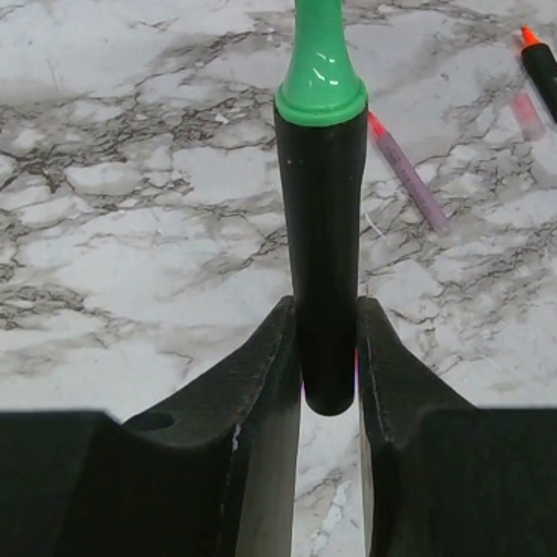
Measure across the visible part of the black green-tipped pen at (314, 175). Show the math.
True span ≈ 1.4 cm
Edges: (282, 175), (361, 175)
Span in pixels = 361 - 282 = 79 px
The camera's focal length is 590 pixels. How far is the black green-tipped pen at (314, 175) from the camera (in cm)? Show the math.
Depth = focal length * true span / span in pixels = 590 * 1.4 / 79 = 10.5 cm
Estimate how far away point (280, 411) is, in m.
0.095
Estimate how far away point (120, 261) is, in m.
0.315
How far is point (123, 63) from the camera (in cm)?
37.7
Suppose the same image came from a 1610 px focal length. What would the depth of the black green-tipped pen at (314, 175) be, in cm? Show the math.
Depth = focal length * true span / span in pixels = 1610 * 1.4 / 79 = 28.5 cm
